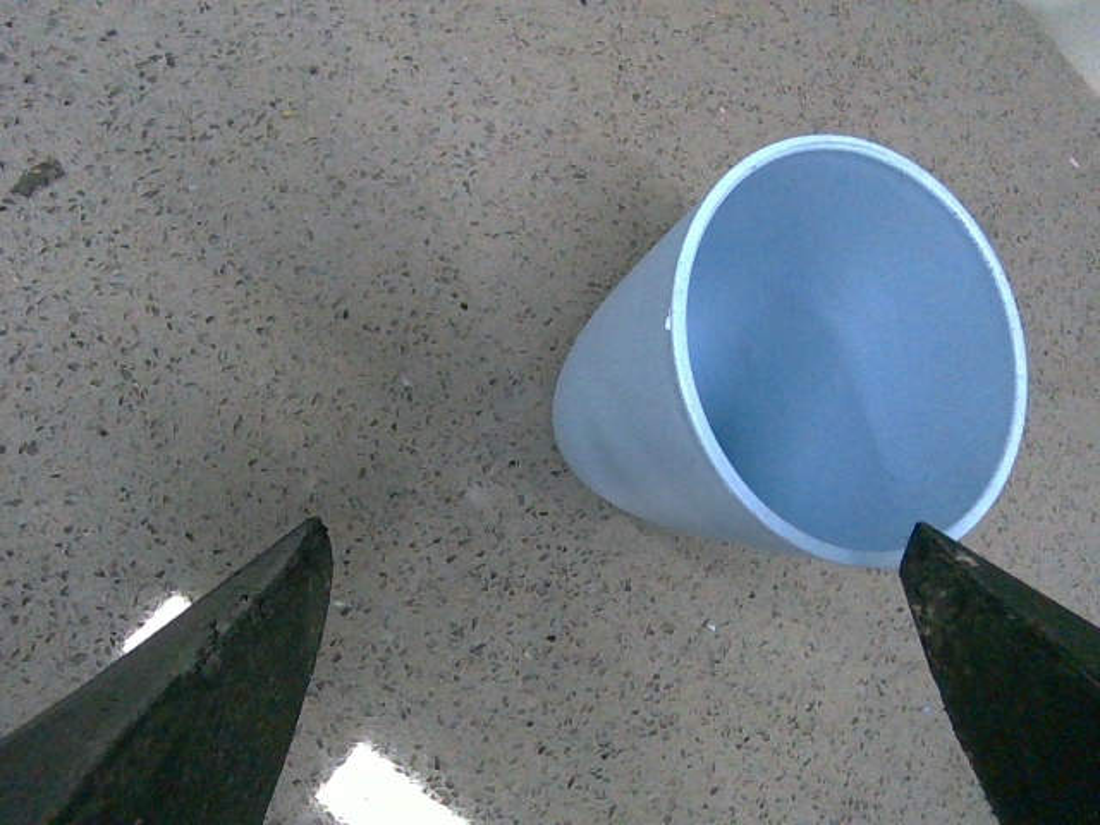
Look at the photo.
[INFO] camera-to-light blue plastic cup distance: 177 millimeters.
